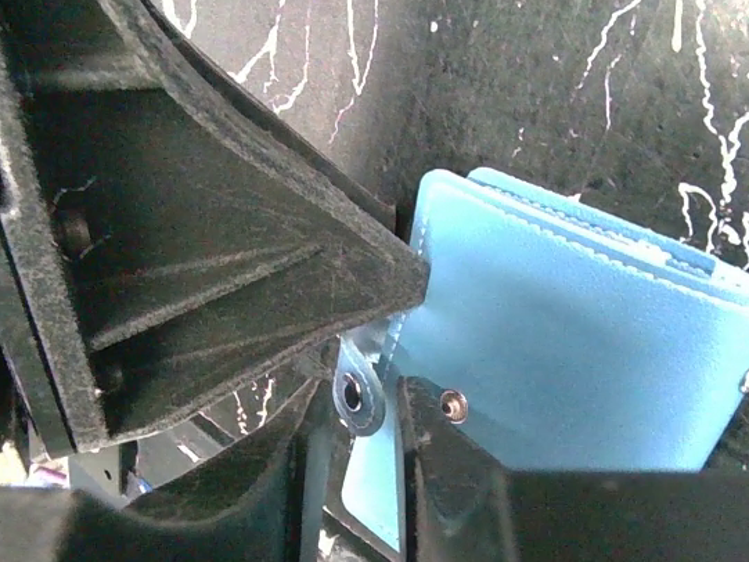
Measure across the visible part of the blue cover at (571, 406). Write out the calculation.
Real size ≈ 7.6 cm
Edges: (388, 338), (707, 458)
Size in the image = √((707 - 388)² + (458 - 338)²) = 341 px
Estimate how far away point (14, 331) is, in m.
0.08
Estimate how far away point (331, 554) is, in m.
0.23
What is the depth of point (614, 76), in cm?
12.0
